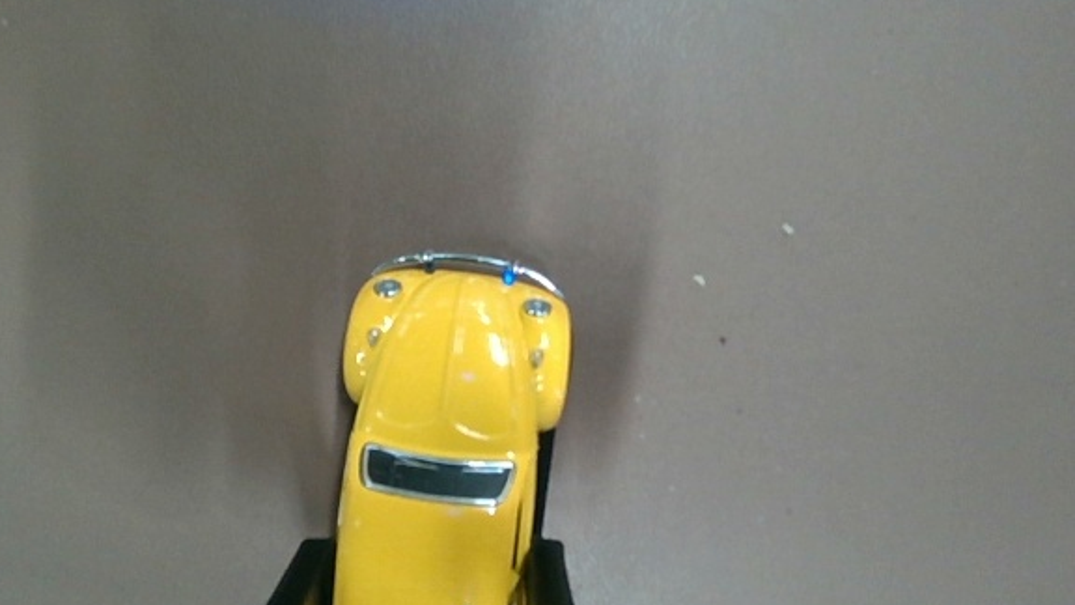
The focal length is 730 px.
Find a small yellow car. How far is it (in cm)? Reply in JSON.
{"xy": [454, 361], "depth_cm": 13.9}
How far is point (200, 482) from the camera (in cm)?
16.9
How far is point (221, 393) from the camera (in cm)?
16.7
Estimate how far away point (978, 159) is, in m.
0.17
